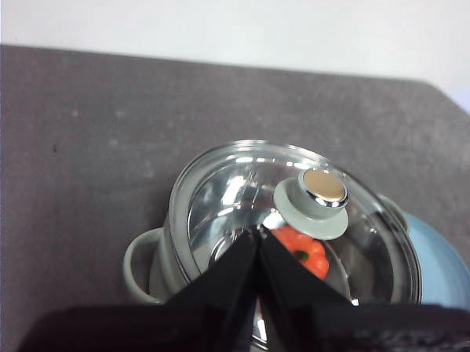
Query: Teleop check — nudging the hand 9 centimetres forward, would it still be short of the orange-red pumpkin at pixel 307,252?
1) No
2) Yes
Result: 2) Yes
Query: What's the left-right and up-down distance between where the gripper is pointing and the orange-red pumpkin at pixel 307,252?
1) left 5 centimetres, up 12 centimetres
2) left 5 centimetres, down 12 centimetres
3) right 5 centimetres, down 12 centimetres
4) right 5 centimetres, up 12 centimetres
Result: 3) right 5 centimetres, down 12 centimetres
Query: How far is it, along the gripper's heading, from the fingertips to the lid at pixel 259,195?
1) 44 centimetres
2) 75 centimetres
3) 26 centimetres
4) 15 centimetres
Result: 3) 26 centimetres
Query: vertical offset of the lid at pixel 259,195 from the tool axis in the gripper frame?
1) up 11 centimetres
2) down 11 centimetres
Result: 2) down 11 centimetres
